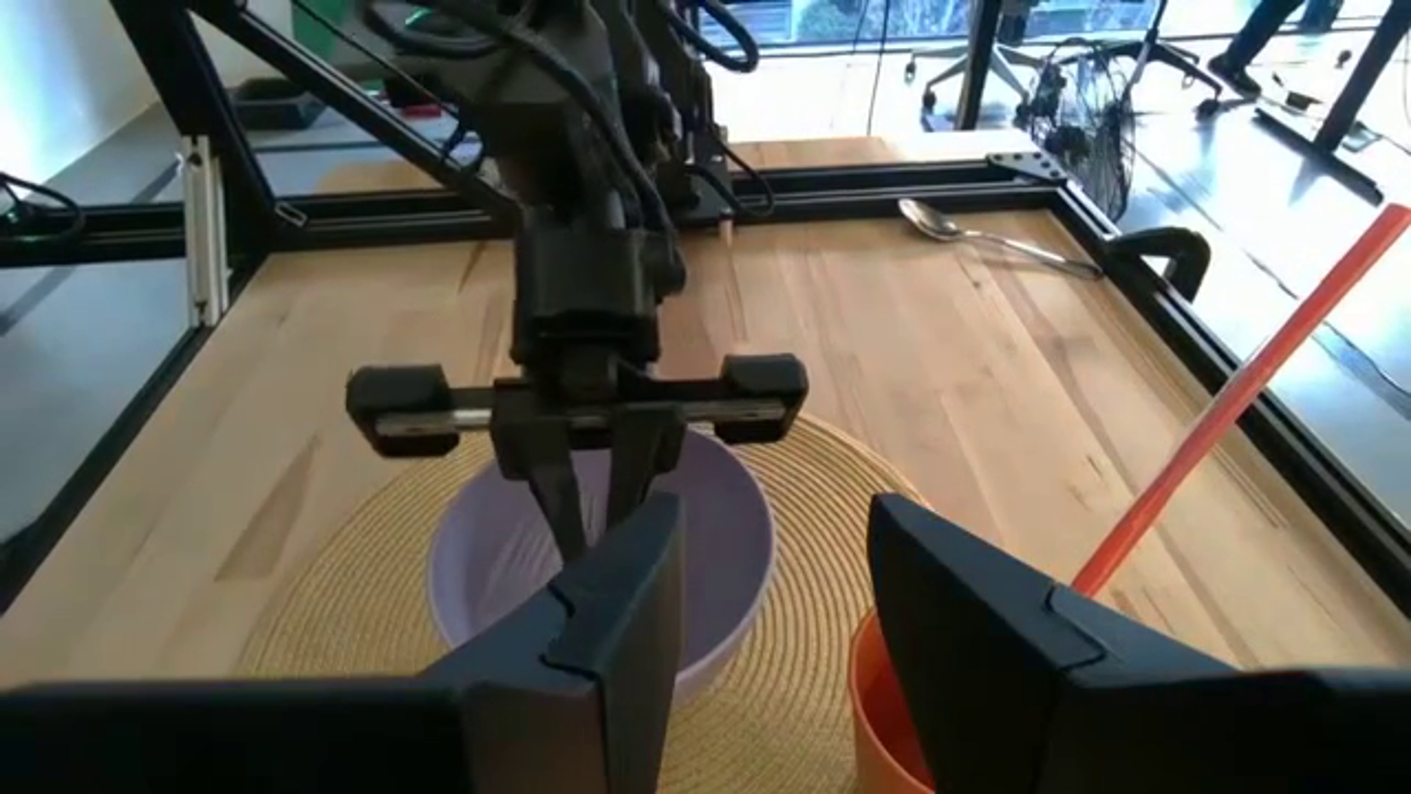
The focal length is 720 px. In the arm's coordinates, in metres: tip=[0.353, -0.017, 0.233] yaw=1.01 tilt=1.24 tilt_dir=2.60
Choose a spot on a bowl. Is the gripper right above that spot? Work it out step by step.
Bowl: pixel (492, 563)
Going straight down, the gripper lands: below the image
Offset right in the image ≈ -0.123 m
Offset up in the image ≈ 0.132 m
Image right, in the arm's axes = (cos(yaw), sin(yaw)) = (cos(1.01), sin(1.01)) = (0.532, 0.847)
Image up, in the arm's axes = (-sin(yaw), cos(yaw)) = (-0.847, 0.532)
Move = offset right × image right + offset up × image up = -0.123 × (0.532, 0.847) + 0.132 × (-0.847, 0.532) = (-0.177, -0.034) m
New position = tip + move = (0.353, -0.017) + (-0.177, -0.034) = (0.176, -0.051) m
Length of the move = √((-0.177)² + (-0.034)²) = 0.180 m
Lined up (within 0.02 m)? 0.180 ≥ 0.02, so no
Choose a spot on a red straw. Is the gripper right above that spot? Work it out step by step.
Red straw: pixel (1246, 382)
Going straight down, the gripper lands: below the image
Offset right in the image ≈ 0.138 m
Offset up in the image ≈ 0.087 m
Image right, in the arm's axes = (cos(yaw), sin(yaw)) = (cos(1.01), sin(1.01)) = (0.532, 0.847)
Image up, in the arm's axes = (-sin(yaw), cos(yaw)) = (-0.847, 0.532)
Move = offset right × image right + offset up × image up = 0.138 × (0.532, 0.847) + 0.087 × (-0.847, 0.532) = (0.000, 0.163) m
New position = tip + move = (0.353, -0.017) + (0.000, 0.163) = (0.353, 0.146) m
Length of the move = √(0.000² + 0.163²) = 0.163 m
Lined up (within 0.02 m)? 0.163 ≥ 0.02, so no
